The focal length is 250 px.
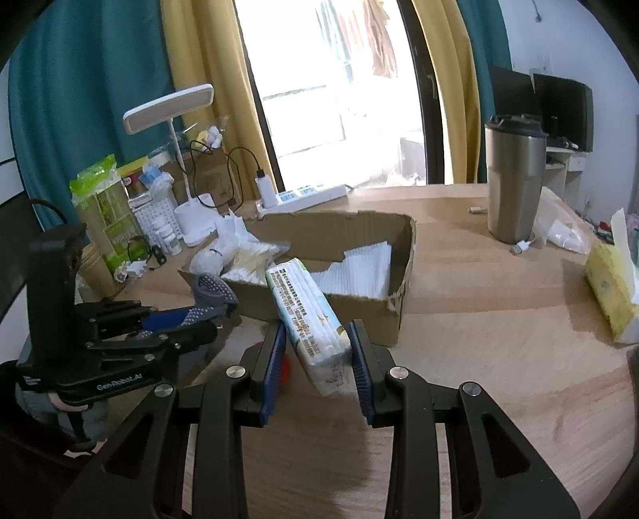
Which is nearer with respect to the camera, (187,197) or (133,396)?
(133,396)

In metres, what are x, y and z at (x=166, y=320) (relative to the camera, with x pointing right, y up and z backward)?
(-0.129, -0.052, -0.181)

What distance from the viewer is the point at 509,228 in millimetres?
250

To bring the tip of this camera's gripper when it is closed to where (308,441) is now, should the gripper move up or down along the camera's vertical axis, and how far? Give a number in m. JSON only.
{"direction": "down", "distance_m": 0.099}

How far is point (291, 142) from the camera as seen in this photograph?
215.5 cm

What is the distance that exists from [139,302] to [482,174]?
1.164 metres

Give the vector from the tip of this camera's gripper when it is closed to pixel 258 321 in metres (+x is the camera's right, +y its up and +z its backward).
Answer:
(-0.065, -0.031, -0.138)

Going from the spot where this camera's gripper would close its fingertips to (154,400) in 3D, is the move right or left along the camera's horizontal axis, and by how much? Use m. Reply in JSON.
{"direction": "left", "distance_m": 0.054}

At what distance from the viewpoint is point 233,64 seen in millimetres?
462

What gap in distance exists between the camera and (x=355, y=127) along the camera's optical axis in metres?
2.193

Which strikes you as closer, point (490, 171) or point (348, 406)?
point (348, 406)

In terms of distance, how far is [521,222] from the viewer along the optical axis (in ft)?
0.772

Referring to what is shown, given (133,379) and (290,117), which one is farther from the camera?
(290,117)

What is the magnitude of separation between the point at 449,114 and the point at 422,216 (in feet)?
2.129

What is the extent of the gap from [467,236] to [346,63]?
1.455 metres

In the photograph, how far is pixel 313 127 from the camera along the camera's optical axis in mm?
2123

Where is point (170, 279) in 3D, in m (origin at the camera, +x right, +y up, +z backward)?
(-0.262, -0.033, -0.389)

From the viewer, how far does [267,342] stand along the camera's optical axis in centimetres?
9.9

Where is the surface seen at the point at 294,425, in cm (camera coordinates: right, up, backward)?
(-1.6, -12.9, -16.2)

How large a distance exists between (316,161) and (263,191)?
2.043m

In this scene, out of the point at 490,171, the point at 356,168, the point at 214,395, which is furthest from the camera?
the point at 356,168

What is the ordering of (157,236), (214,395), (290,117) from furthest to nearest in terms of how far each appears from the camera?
(290,117) → (157,236) → (214,395)

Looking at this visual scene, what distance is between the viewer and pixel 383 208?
0.422m

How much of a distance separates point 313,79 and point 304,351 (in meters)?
1.998

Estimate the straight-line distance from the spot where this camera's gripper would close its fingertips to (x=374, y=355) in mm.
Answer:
46

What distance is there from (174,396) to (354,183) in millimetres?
2623

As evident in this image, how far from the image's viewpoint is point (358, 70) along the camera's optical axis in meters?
1.217
